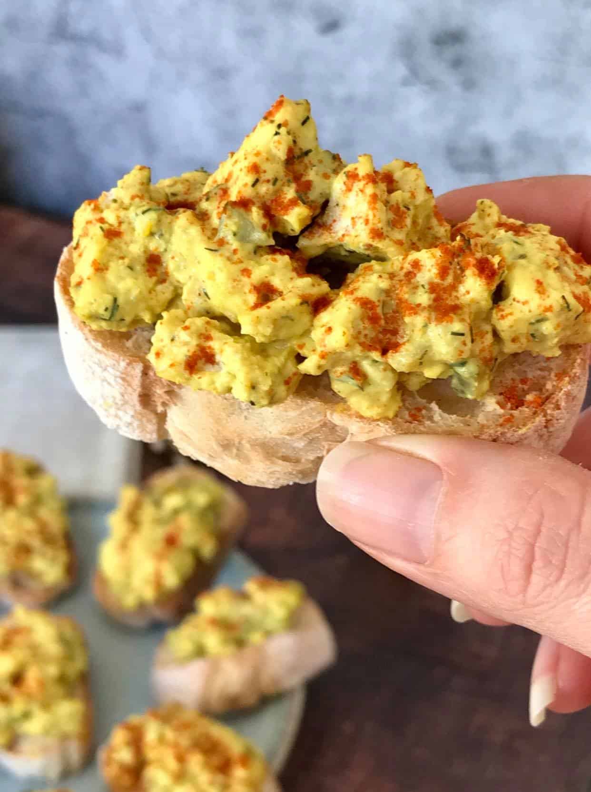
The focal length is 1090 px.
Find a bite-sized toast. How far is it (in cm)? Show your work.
Position in the image: (305, 410)
Opposite edges: (79, 390), (574, 422)
Apparent span = √((574 − 79)² + (422 − 390)²) = 496 px
Actual span ≈ 6.6 cm
Depth = focal length × actual span ÷ apparent span = 1090 × 6.6 ÷ 496 = 14.5 cm
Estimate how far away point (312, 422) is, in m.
0.143
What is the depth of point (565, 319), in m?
0.129
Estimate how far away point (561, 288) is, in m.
0.129
